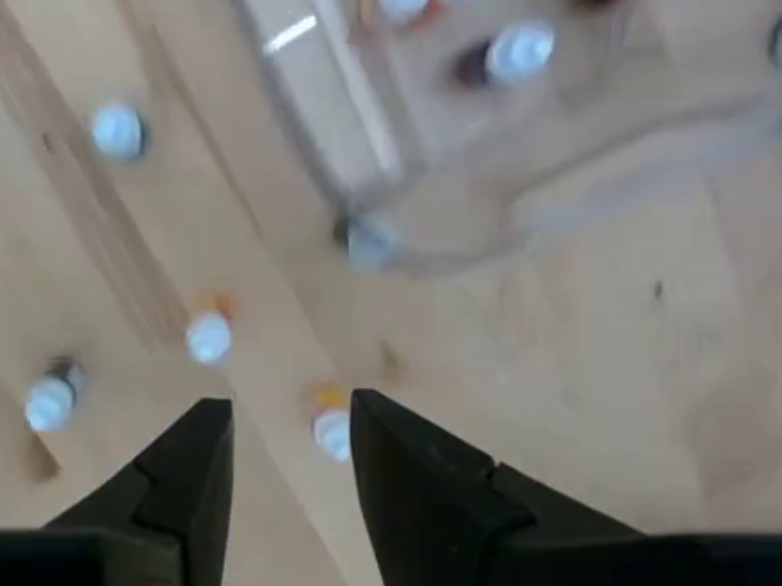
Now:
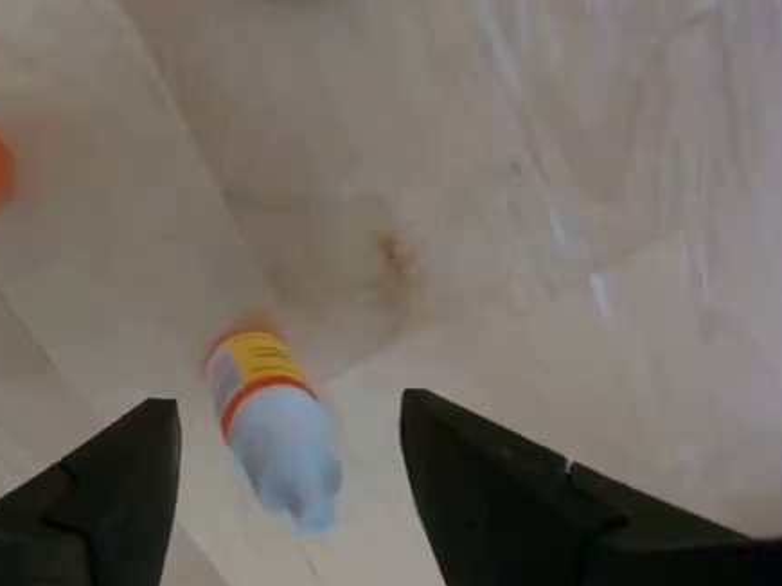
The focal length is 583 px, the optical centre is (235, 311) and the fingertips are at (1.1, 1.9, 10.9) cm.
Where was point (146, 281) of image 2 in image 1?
[279, 362]
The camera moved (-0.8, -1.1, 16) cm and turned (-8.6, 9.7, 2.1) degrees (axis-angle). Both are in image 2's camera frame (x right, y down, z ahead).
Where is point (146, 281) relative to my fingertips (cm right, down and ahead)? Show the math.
In image 1: (279, 362)
Lens distortion: small
Corrected for the turn = (279, 362) rotated by (8.6, -9.7, -2.1) degrees = (180, 274)
Shift in x = 180 - 146 = 34 px
Pixels from centre = 180 - 235 = -55 px
Depth = (focal length · move right - pixels from centre · move ahead) / shift = (583 · (-0.8) - (-55) · 16) / 34 = (-466.4 - (-880)) / 34 = 413.6 / 34 = 12.2 cm
Right of the camera = (x - centre x) · depth / focal length = (146 - 235) · 12.2 / 583 = -1.9 cm
Down from the camera = (y - centre y) · depth / focal length = (281 - 311) · 12.2 / 583 = -0.6 cm
From the fingertips = (right, down, depth) - fingertips = (-1.9, -0.6, 12.2) - (1.1, 1.9, 10.9) = (-3.0, -2.5, 1.3) cm
If I closed now, would that point be between the fingertips? no
